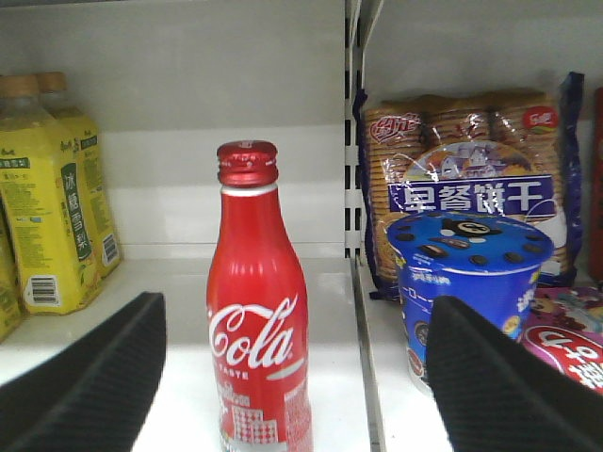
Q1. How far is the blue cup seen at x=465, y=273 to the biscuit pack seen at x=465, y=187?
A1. 0.162 meters

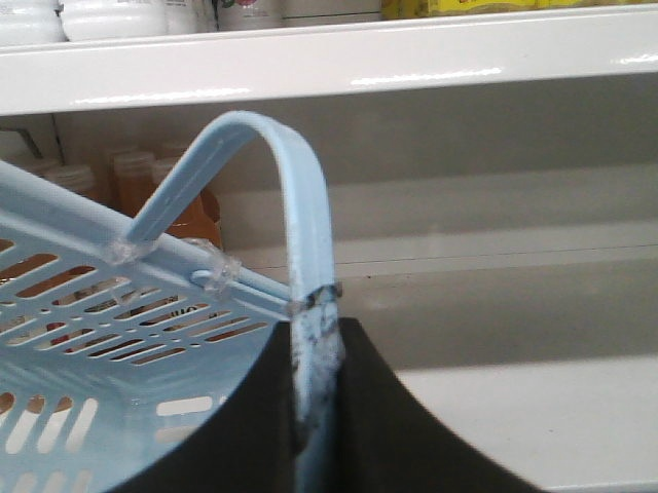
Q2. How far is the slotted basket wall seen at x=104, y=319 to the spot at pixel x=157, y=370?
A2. 0.089 meters

